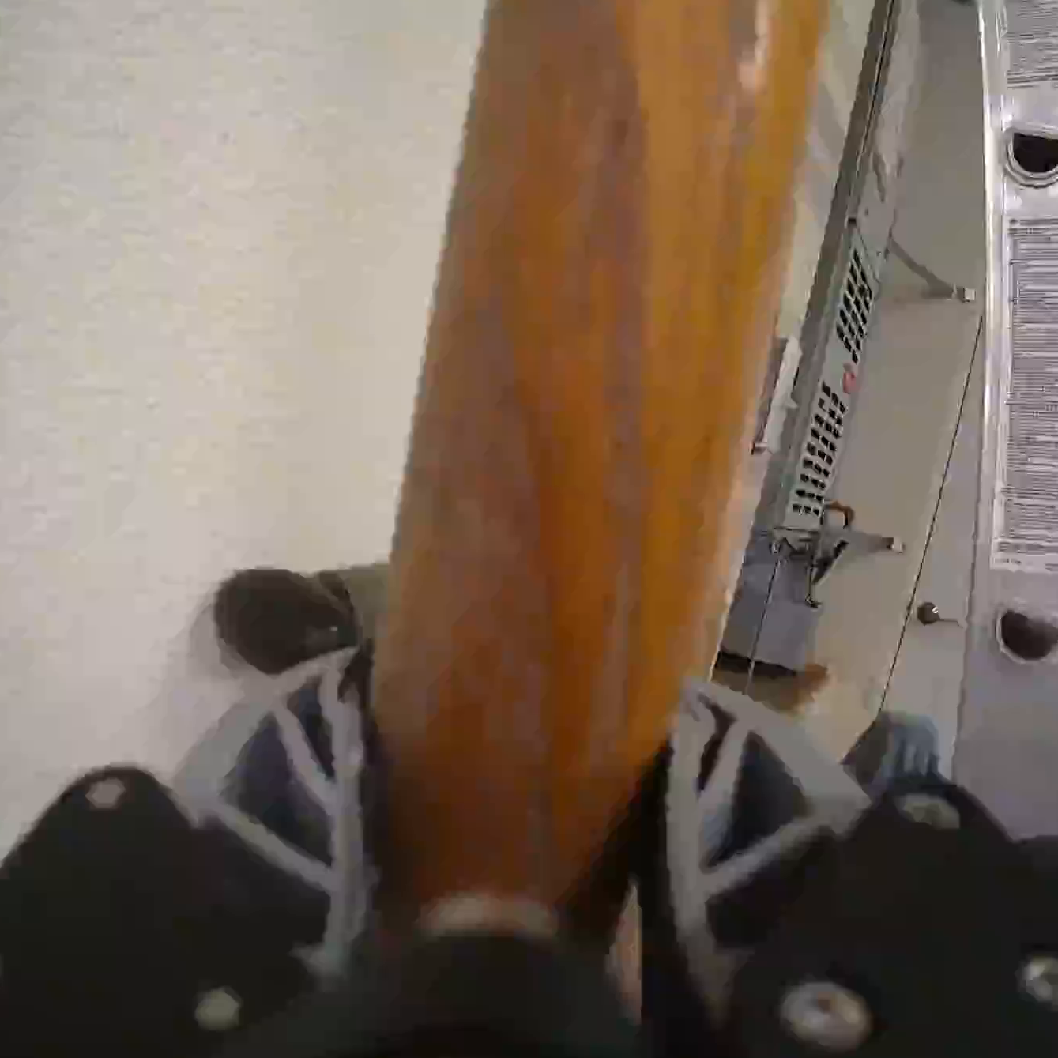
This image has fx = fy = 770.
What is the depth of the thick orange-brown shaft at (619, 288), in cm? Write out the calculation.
Real size ≈ 3.8 cm
Edge pixels: (442, 257), (773, 316)
Apparent size = √((773 - 442)² + (316 - 257)²) = 336 px
Depth = focal length · real size / apparent size = 770 · 3.8 / 336 = 8.7 cm
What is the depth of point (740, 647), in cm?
202.9
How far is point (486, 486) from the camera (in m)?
0.083
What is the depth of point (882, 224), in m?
1.417
